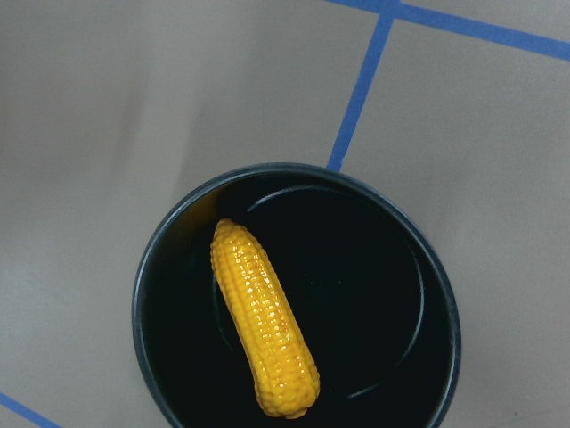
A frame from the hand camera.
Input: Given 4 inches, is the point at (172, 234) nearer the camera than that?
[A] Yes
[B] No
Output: [B] No
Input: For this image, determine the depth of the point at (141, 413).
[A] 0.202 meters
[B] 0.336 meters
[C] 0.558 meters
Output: [B] 0.336 meters
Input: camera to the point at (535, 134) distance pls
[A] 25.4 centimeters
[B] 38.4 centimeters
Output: [A] 25.4 centimeters
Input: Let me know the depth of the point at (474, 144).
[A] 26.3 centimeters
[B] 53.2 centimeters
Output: [A] 26.3 centimeters
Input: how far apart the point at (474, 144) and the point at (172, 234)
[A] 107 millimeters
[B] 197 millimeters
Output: [B] 197 millimeters
